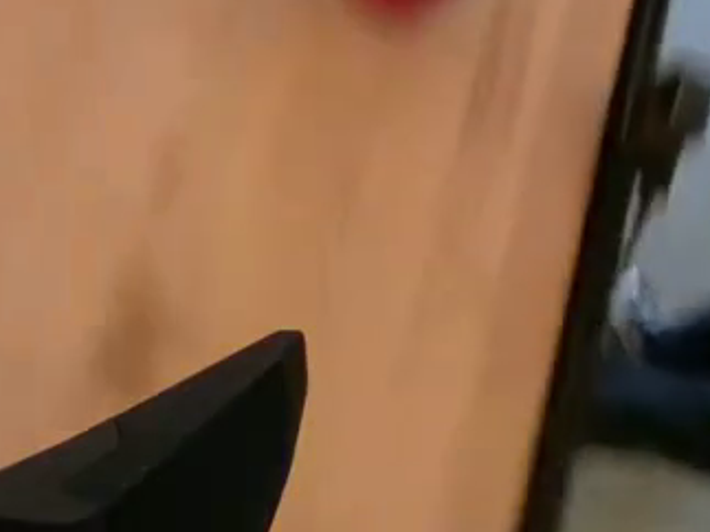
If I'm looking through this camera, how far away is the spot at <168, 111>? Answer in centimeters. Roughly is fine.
35 cm.

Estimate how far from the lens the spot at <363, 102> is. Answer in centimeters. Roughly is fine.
38 cm.

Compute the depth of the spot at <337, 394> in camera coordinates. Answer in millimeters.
366 mm.

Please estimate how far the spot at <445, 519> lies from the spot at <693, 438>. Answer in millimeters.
774 mm.

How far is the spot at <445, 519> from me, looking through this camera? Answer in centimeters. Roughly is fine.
38 cm.

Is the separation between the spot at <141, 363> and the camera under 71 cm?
Yep.

